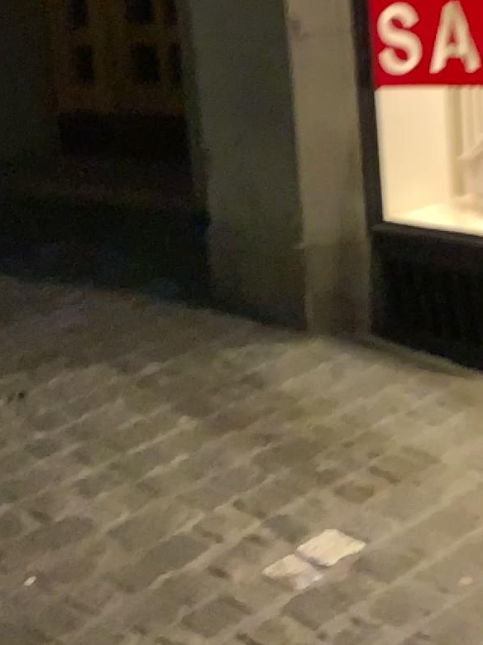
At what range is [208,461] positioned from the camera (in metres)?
2.80

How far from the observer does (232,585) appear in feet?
7.65

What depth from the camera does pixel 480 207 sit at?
327 cm

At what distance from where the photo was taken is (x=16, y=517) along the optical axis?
104 inches

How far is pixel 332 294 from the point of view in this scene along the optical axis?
11.1 feet

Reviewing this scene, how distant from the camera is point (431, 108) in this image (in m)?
3.36

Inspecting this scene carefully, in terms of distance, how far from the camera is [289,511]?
2.57m

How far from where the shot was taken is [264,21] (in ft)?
10.8

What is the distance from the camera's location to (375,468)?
2.71 m
